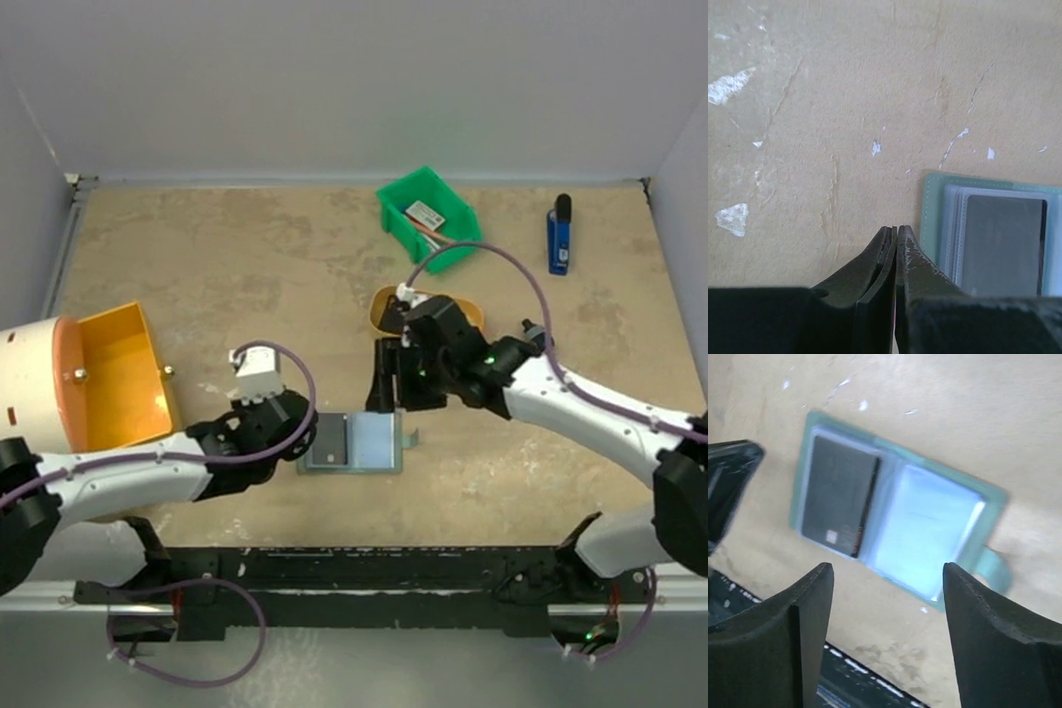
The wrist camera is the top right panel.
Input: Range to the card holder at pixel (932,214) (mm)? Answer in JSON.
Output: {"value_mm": 187}
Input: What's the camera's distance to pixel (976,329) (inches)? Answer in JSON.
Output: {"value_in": 1.2}
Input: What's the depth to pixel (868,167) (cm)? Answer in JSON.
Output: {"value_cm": 18.4}
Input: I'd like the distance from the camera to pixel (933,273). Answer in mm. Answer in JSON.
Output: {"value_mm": 86}
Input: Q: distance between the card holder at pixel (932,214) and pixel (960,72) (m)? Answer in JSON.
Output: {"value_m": 0.088}
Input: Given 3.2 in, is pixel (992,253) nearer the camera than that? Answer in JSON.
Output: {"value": false}
